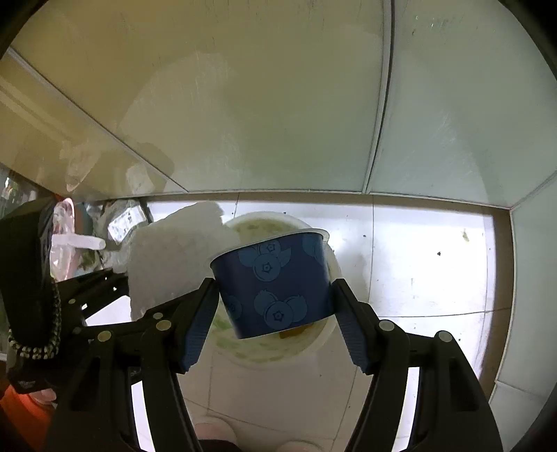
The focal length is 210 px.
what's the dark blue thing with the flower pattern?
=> a cup
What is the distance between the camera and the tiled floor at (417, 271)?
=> 0.337 meters
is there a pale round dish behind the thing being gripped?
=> Yes, a pale round dish is partly visible behind it.
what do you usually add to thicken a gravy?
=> flour or cornstarch
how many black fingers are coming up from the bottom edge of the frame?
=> two
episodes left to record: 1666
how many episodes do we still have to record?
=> 1666 episodes
